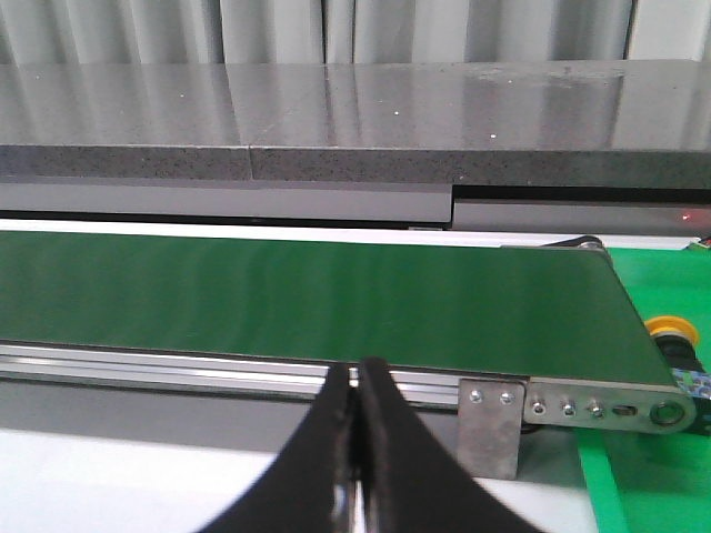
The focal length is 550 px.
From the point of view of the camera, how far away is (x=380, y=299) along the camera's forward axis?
36.0 centimetres

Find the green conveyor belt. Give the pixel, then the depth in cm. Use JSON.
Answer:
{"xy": [311, 294], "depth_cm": 36.7}

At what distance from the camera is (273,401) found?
376 millimetres

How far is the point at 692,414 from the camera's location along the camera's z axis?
275mm

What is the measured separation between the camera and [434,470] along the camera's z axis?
0.243ft

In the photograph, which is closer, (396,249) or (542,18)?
(396,249)

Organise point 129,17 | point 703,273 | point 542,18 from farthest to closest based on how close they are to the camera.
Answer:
point 129,17 → point 542,18 → point 703,273

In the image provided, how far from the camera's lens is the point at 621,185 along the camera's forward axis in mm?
552

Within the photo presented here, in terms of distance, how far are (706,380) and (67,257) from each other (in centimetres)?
45.3

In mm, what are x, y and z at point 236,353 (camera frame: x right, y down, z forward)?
(-66, 57, 312)

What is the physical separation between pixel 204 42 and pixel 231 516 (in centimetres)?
120.4

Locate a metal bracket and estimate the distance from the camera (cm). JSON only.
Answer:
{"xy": [490, 428], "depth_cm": 29.9}

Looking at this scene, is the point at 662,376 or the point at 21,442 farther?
the point at 21,442

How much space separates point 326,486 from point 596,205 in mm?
583

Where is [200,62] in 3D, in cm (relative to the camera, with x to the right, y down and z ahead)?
(-32.2, -40.6, 117.1)

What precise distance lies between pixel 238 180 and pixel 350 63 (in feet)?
1.903

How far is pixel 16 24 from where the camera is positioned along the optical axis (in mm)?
1185

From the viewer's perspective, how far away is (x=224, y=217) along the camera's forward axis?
64.9cm

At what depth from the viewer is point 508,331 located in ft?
1.058
